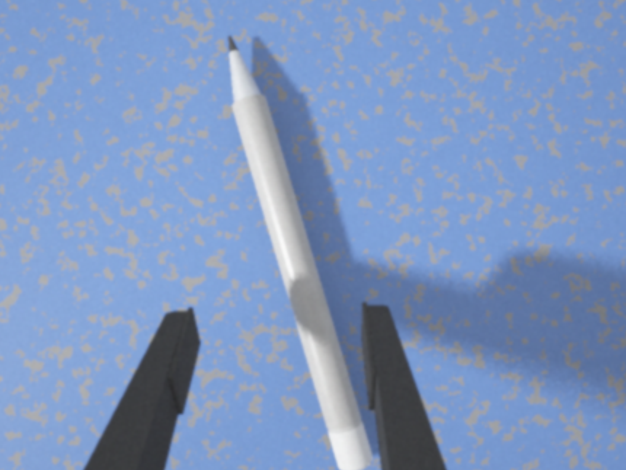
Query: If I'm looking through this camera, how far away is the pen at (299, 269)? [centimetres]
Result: 12.3
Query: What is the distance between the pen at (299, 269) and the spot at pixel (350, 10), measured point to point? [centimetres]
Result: 7.0
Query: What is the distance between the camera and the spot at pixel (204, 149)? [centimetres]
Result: 13.3
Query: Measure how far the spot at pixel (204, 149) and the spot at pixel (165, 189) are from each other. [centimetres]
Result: 1.4
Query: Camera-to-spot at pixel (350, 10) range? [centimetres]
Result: 13.8
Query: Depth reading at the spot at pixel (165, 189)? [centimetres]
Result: 13.2
